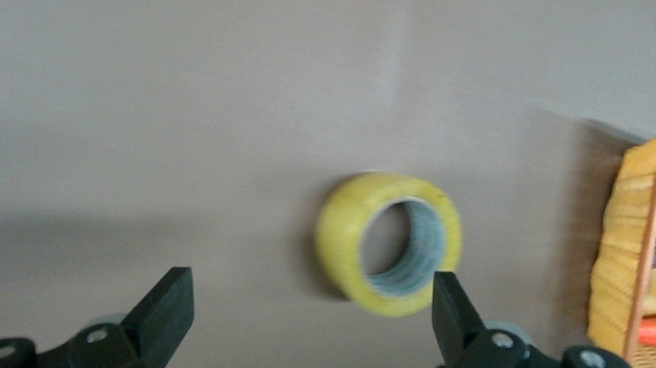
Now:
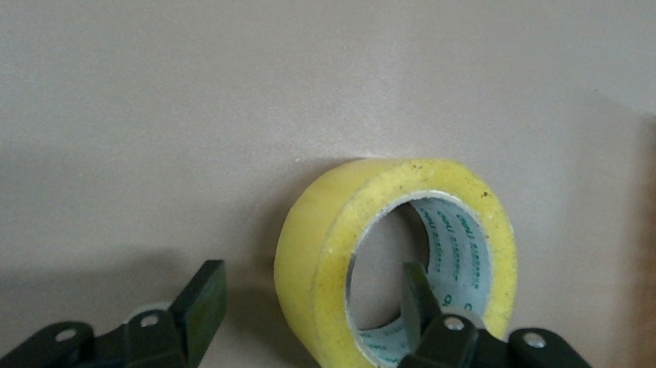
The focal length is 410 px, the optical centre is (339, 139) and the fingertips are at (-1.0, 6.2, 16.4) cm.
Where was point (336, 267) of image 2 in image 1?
[351, 242]
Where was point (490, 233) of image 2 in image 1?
[444, 218]
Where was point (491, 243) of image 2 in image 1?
[445, 224]
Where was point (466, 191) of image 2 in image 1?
[429, 196]
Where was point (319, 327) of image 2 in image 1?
[343, 273]
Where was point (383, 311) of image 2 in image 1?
[382, 264]
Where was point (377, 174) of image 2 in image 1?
[373, 190]
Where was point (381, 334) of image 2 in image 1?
[381, 277]
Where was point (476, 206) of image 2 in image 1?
[435, 203]
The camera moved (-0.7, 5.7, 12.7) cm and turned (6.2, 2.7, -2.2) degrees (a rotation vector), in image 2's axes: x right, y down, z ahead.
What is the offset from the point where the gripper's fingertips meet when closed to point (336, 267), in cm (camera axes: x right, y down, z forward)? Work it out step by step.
Match in image 1: (351, 242)
Lens distortion: small, but there's too little parallax to triangulate reliably
Depth ~ 15.7 cm
Right of the camera = (x - centre x) * depth / focal length = (336 - 339) * 15.7 / 410 = -0.1 cm
Down from the camera = (y - centre y) * depth / focal length = (267 - 139) * 15.7 / 410 = 4.9 cm
Offset = (right, down, depth) - fingertips = (-0.1, 4.9, 15.7) - (-1.0, 6.2, 16.4) = (0.9, -1.3, -0.7) cm
Would the fingertips close on that exact spot? maybe
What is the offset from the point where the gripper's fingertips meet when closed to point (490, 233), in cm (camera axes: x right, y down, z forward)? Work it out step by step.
Match in image 1: (444, 218)
Lens distortion: small
Without the rotation = (444, 218) rotated by (-6.2, -2.7, 2.2) degrees = (422, 268)
Parallax in x = 422 - 490 = -68 px
Pixels from centre = 422 - 339 = 83 px
Depth = (focal length * move right - pixels from centre * move ahead) / parallax = (410 * (-0.7) - 83 * 12.7) / (-68) = (-287 - 1054.1) / (-68) = -1341.1 / (-68) = 19.7 cm
Right of the camera = (x - centre x) * depth / focal length = (490 - 339) * 19.7 / 410 = 7.3 cm
Down from the camera = (y - centre y) * depth / focal length = (233 - 139) * 19.7 / 410 = 4.5 cm
Offset = (right, down, depth) - fingertips = (7.3, 4.5, 19.7) - (-1.0, 6.2, 16.4) = (8.3, -1.7, 3.3) cm
Would the fingertips close on that exact spot? no
